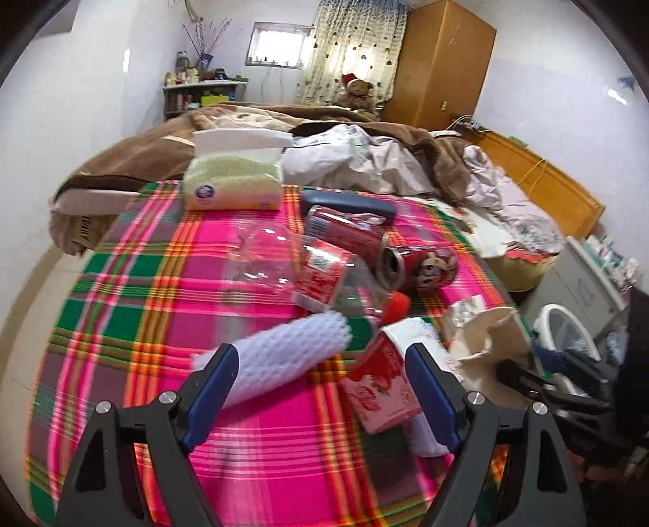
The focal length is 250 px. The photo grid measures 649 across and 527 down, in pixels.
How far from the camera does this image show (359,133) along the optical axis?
66.5 centimetres

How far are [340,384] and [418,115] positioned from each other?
82.87 inches

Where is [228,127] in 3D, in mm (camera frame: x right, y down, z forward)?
(-374, -615, 823)

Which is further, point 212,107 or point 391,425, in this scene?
point 212,107

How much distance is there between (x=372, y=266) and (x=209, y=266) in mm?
164

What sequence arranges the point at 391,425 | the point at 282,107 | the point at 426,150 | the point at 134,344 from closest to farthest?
the point at 391,425, the point at 134,344, the point at 426,150, the point at 282,107

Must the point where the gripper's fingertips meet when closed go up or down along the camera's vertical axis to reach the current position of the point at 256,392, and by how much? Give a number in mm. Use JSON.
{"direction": "down", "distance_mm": 37}

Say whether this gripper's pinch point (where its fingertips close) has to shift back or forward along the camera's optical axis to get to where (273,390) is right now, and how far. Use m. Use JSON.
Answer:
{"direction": "forward", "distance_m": 0.033}

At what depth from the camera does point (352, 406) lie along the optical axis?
0.164 m

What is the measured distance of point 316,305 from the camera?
19.1 cm

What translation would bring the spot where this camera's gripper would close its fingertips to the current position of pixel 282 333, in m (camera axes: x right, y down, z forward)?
(-0.025, 0.000, 0.029)

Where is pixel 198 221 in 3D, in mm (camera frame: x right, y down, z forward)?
(-155, -75, 285)

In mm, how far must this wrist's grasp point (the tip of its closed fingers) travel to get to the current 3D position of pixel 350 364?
74

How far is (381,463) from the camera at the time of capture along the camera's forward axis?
13.5 centimetres

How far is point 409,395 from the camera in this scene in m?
0.121

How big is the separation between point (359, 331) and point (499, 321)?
4.74 inches

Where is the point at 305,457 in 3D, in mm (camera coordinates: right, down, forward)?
(-10, 115, 132)

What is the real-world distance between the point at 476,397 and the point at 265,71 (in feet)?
9.022

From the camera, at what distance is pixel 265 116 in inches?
44.24

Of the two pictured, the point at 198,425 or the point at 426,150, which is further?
the point at 426,150

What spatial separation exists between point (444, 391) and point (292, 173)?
0.516 m

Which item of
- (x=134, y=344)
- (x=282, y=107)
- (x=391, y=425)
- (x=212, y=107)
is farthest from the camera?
(x=282, y=107)

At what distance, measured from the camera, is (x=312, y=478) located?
0.122 metres

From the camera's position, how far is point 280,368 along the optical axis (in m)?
0.154

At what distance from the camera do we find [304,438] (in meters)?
0.142

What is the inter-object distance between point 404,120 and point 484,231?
1.575 metres

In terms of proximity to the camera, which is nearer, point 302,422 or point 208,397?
point 208,397
